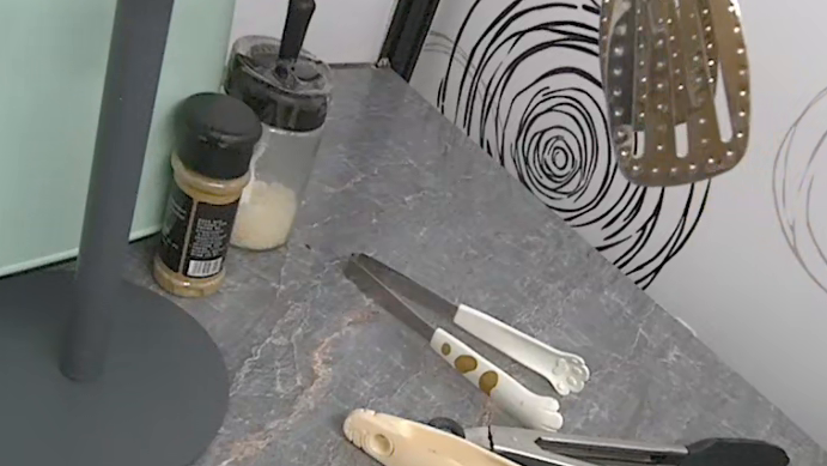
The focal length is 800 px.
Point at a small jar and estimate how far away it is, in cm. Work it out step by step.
Location: (211, 156)
Opposite edges: (190, 296), (224, 94)
Span in the image = √((224 - 190)² + (296 - 94)²) = 205 px
Actual span ≈ 11.1 cm
Distance = focal length · actual span / span in the image = 800 · 11.1 / 205 = 43.3 cm
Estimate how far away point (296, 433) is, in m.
0.426
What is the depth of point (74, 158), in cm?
38.5
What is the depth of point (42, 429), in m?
0.360
